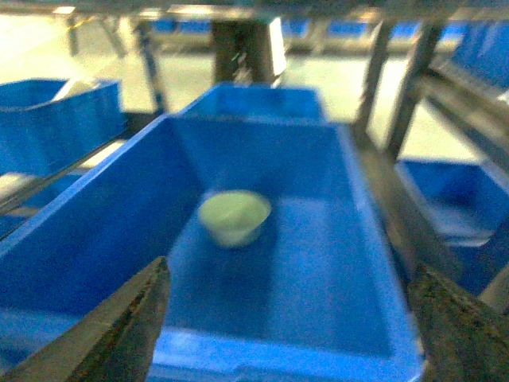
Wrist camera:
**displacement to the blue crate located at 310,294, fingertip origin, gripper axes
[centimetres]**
5.9 cm to the right, 28.4 cm down and 25.3 cm forward.

